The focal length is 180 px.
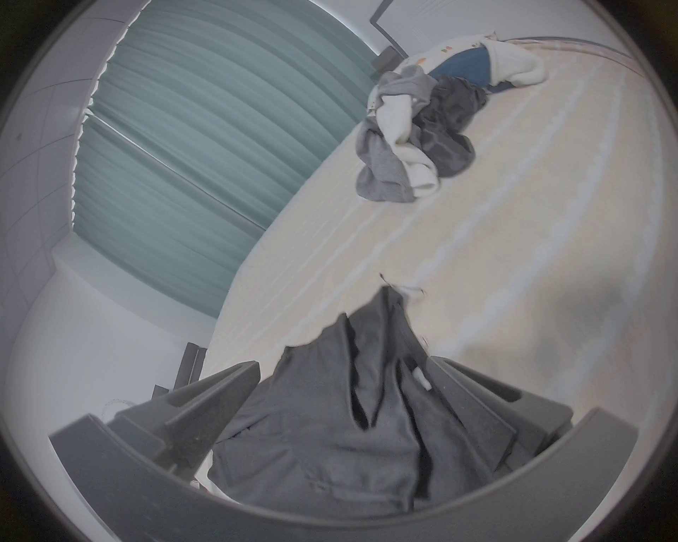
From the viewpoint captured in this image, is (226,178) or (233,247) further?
(233,247)

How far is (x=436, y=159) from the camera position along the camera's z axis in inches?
8.21

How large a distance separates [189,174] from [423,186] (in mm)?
1807

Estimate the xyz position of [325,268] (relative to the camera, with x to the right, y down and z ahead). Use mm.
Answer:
(-26, -5, 338)

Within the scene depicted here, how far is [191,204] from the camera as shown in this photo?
1.327m

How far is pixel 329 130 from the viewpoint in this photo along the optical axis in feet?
3.885

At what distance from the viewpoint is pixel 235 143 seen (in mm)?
1115

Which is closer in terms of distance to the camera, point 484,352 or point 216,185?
point 484,352

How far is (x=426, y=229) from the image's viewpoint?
0.673ft

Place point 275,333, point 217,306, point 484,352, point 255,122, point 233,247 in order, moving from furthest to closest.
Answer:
point 217,306 > point 233,247 > point 255,122 > point 275,333 > point 484,352

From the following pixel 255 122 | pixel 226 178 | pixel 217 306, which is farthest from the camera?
pixel 217 306

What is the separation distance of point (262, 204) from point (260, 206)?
1.12 inches

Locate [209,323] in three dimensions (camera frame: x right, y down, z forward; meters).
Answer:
(-1.838, 0.750, 2.220)

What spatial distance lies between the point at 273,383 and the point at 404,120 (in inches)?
17.33

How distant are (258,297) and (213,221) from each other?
138.8cm

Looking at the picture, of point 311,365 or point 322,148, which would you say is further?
point 322,148

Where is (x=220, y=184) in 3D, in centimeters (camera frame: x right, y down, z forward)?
(-99.8, -72.9, 128.7)

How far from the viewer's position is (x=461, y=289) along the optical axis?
0.143m

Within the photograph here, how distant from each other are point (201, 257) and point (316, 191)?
168.6 centimetres

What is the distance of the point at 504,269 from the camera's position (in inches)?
4.71

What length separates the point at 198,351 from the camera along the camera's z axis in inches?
70.19

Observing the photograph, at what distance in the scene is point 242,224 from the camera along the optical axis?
154.7 centimetres

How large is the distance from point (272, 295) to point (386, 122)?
462mm
